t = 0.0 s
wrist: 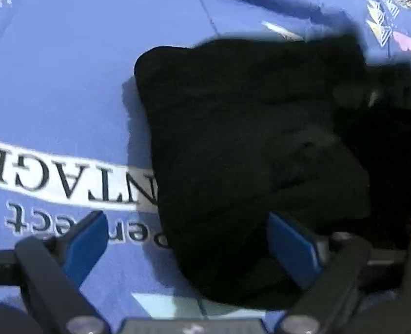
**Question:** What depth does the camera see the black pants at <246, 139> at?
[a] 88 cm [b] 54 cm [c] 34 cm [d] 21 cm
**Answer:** [d] 21 cm

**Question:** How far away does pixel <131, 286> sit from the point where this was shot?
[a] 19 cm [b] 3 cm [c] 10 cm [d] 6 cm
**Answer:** [a] 19 cm

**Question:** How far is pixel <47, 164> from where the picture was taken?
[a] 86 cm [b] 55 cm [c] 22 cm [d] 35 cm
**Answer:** [c] 22 cm

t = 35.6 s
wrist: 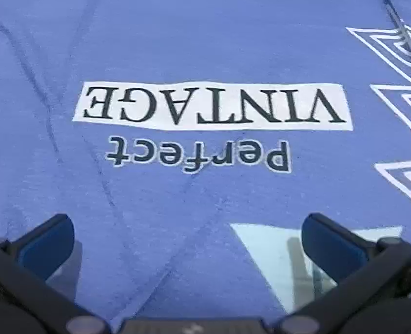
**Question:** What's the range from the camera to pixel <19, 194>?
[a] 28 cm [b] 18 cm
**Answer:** [b] 18 cm

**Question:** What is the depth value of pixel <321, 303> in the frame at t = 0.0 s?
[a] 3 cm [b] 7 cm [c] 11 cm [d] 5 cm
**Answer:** [b] 7 cm

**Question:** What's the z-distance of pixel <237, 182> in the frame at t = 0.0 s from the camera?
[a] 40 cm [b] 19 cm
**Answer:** [b] 19 cm

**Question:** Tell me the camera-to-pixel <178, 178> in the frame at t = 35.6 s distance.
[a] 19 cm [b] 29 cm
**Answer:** [a] 19 cm

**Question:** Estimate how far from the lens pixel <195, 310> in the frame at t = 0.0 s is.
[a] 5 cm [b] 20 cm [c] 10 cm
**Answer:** [b] 20 cm

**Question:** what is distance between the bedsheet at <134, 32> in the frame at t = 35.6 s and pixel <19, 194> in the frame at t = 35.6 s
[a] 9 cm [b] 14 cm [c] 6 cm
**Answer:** [b] 14 cm

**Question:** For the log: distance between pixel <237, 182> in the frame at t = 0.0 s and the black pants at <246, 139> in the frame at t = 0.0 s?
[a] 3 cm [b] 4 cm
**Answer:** [a] 3 cm

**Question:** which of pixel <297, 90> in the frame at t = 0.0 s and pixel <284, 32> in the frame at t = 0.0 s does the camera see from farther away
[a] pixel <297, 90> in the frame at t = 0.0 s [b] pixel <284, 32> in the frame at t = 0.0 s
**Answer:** [b] pixel <284, 32> in the frame at t = 0.0 s

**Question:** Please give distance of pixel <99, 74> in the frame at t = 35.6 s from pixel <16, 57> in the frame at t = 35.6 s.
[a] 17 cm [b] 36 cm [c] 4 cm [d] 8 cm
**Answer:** [d] 8 cm

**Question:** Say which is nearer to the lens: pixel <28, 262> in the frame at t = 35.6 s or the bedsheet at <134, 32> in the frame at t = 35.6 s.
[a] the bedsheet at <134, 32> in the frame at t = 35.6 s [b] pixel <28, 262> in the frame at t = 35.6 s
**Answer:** [b] pixel <28, 262> in the frame at t = 35.6 s

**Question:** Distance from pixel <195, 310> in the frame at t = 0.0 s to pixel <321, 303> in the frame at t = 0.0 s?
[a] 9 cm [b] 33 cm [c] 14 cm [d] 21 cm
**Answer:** [c] 14 cm

